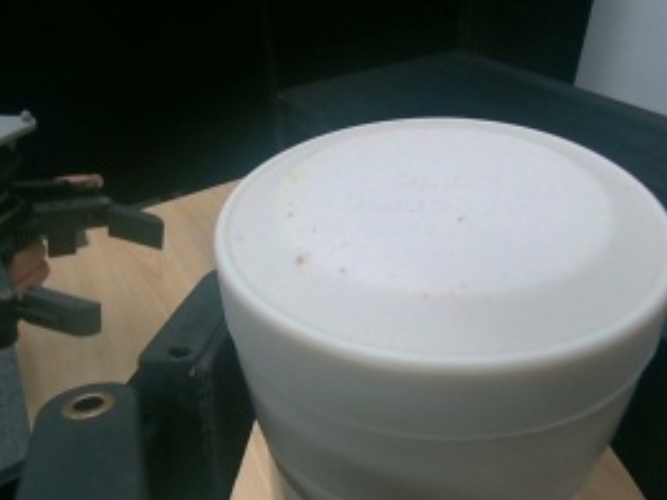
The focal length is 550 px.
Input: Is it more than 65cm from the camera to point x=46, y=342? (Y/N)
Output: N
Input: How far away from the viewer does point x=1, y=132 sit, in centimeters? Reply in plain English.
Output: Seen from the camera, point x=1, y=132 lies at a depth of 32.0cm.
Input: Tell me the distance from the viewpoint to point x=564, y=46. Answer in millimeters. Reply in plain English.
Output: The camera sees point x=564, y=46 at a depth of 1640mm.
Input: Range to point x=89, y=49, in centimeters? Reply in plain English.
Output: The camera sees point x=89, y=49 at a depth of 127.3cm.
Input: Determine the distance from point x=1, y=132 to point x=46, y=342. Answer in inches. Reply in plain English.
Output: The actual distance between point x=1, y=132 and point x=46, y=342 is close to 7.5in.
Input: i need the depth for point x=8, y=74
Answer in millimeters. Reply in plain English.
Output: The depth of point x=8, y=74 is 1247mm.
